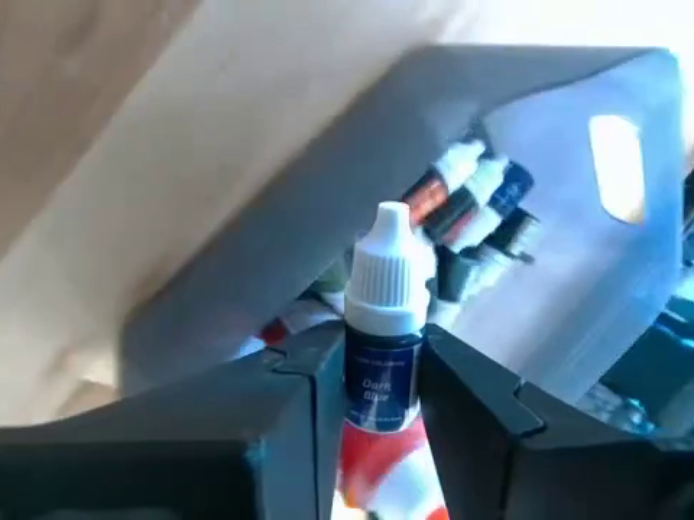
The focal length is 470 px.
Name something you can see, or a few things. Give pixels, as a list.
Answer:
- grey bin (564, 129)

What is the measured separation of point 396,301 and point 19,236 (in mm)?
116

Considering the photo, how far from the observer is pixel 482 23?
188 mm

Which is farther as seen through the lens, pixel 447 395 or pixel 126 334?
pixel 126 334

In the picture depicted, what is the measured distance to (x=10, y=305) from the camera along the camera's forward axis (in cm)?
14.2

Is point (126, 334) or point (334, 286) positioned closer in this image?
point (126, 334)

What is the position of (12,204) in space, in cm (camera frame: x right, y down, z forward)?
(-9.5, -1.6, 13.0)

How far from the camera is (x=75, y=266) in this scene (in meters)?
0.147

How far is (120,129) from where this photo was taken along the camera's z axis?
13.6 cm

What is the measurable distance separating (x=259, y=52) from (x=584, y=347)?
12.54 inches

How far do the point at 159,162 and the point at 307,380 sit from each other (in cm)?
10.7

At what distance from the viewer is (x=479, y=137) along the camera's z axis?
8.34 inches

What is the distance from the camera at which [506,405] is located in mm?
66

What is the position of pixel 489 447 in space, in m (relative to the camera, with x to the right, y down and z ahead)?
(0.020, 0.026, 0.065)

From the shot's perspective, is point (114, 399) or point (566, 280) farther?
point (566, 280)

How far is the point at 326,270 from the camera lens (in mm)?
186

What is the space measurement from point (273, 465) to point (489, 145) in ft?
0.681

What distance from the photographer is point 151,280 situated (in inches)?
6.42
